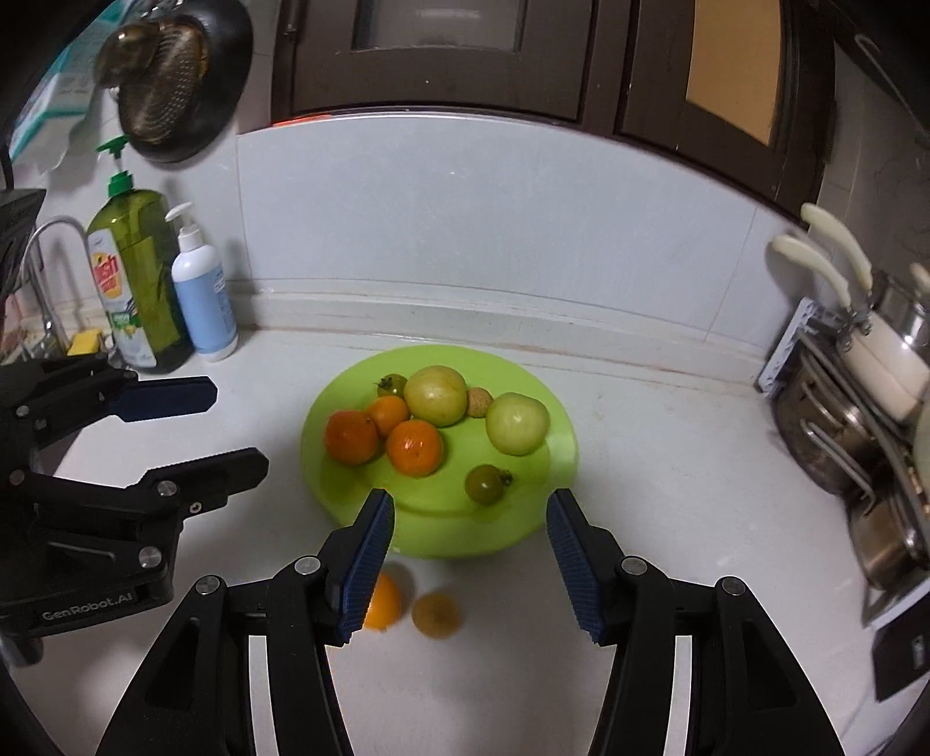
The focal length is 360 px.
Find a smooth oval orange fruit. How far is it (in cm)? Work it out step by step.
Position in the image: (414, 447)
Endpoints: (400, 423), (431, 473)
Size in the image = √((431 - 400)² + (473 - 423)²) = 59 px
Actual size ≈ 4.2 cm
Distance from the camera = focal length · actual size / size in the image = 360 · 4.2 / 59 = 25.6 cm
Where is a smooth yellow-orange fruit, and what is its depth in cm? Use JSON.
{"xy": [385, 607], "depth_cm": 17.1}
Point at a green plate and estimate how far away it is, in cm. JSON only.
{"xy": [440, 523], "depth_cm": 22.9}
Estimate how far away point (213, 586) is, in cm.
6.1
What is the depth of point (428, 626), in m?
0.169
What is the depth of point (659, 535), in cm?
24.5
